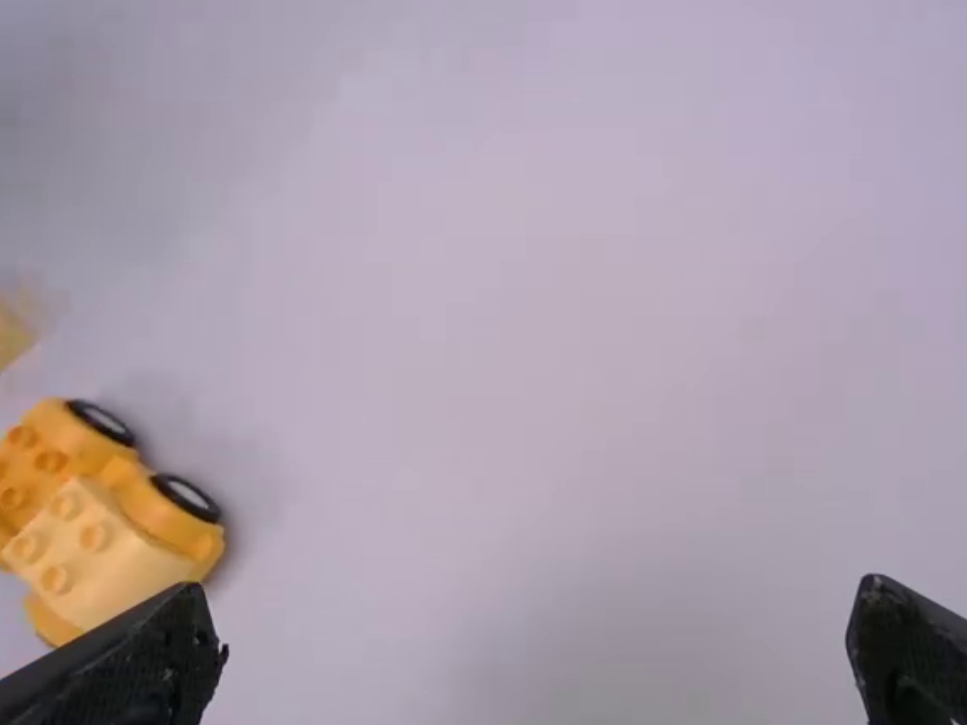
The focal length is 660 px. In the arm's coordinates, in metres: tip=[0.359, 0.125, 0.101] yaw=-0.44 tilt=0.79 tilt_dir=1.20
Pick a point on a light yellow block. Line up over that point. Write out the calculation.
Light yellow block: at (89, 565)
Going straight down, the gripper lands at: (564, 609)
Gap right in the picture ≈ -0.148 m
Gap up in the picture ≈ 0.014 m
Picture right, in the arm's axes = (cos(yaw), sin(yaw)) = (cos(-0.44), sin(-0.44)) = (0.905, -0.426)
Picture up, in the arm's axes = (-sin(yaw), cos(yaw)) = (0.426, 0.905)
Move = gap right * picture right + gap up * picture up = -0.148 * (0.905, -0.426) + 0.014 * (0.426, 0.905) = (-0.128, 0.076) m
New position = tip + move = (0.359, 0.125) + (-0.128, 0.076) = (0.231, 0.201) m
Distance to move = sqrt((-0.128)^2 + 0.076^2) = 0.149 m
Lined up already (within 0.02 m)? 0.149 >= 0.02, so no
